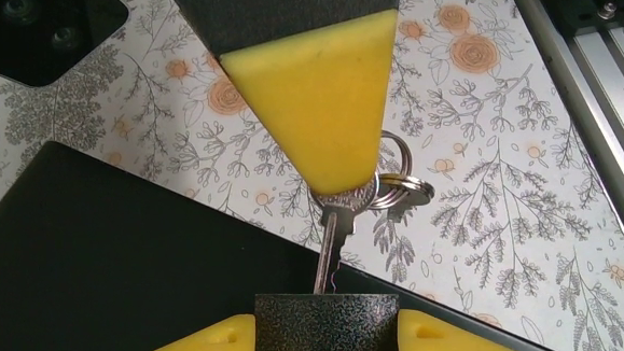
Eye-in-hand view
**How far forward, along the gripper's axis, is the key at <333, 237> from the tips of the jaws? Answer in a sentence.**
Along the gripper's pointing direction, the key at <333, 237> lies ahead of the fingertips by 14 millimeters.

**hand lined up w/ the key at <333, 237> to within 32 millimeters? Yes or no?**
yes

